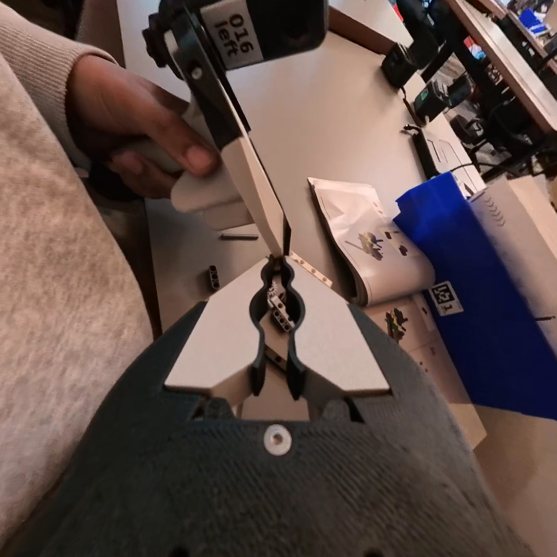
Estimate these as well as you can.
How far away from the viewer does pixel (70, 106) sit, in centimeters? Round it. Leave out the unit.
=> 14
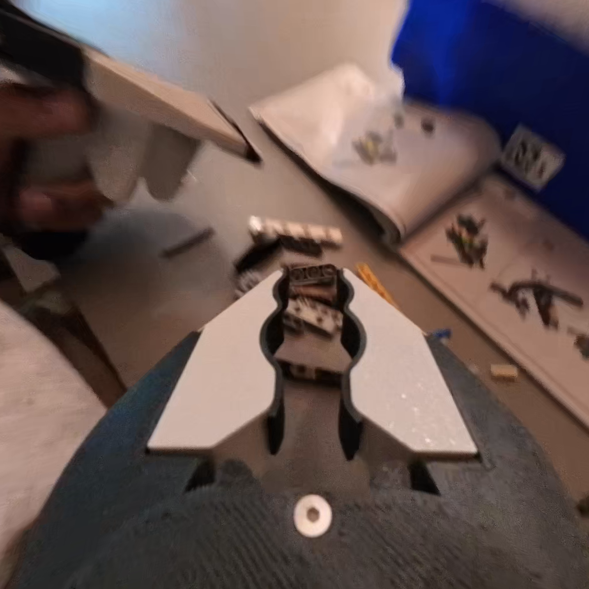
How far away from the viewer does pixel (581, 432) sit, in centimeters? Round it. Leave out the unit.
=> 18
